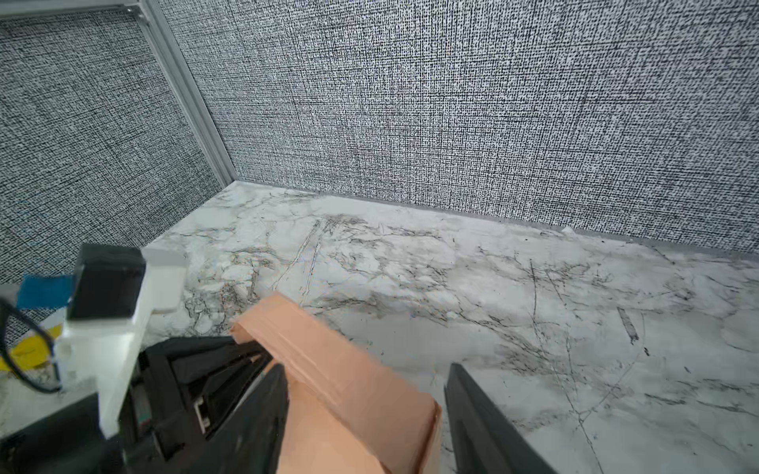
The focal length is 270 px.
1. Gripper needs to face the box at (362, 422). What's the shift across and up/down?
Shift 2 mm to the left and 57 mm down.
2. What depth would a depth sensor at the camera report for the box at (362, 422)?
It's roughly 136 mm from the lens.
